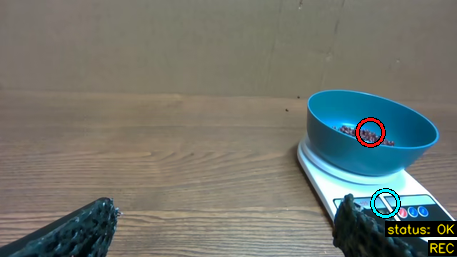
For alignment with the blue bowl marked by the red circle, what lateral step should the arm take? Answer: Approximately 24.1 cm right.
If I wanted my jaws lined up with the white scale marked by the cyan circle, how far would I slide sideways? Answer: Something like 20.2 cm right.
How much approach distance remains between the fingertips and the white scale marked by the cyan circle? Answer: About 15.3 cm along the axis.
